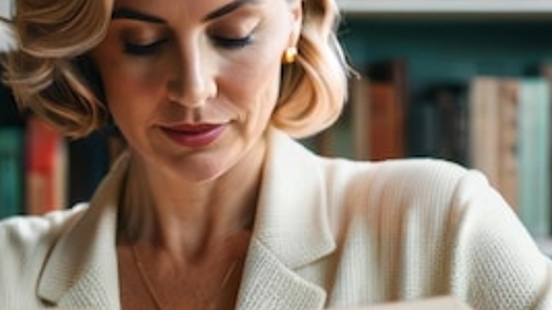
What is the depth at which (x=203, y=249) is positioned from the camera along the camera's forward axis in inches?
61.4

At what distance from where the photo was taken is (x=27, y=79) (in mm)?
1538

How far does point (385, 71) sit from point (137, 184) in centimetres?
83

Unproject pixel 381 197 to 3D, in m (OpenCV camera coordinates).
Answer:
(0.11, 0.04, 1.50)

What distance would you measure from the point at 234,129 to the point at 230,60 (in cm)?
7

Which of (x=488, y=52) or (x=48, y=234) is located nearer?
(x=48, y=234)

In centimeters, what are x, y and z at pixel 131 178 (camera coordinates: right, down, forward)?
(-16, 3, 162)

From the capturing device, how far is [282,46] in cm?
143

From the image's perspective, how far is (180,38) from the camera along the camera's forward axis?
1.36 meters

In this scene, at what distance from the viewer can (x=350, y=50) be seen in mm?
2540

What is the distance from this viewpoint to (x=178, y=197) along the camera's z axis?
1.55 meters

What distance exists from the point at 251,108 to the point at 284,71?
186 millimetres

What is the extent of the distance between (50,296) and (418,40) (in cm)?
120

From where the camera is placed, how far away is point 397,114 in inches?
91.7

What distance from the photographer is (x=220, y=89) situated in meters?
1.39

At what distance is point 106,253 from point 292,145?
0.24 metres

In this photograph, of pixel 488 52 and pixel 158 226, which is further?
pixel 488 52

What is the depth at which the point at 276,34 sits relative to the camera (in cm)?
141

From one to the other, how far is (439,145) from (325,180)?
0.80m

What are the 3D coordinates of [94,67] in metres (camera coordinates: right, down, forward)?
(-0.20, -0.10, 1.57)

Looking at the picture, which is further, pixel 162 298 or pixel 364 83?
pixel 364 83
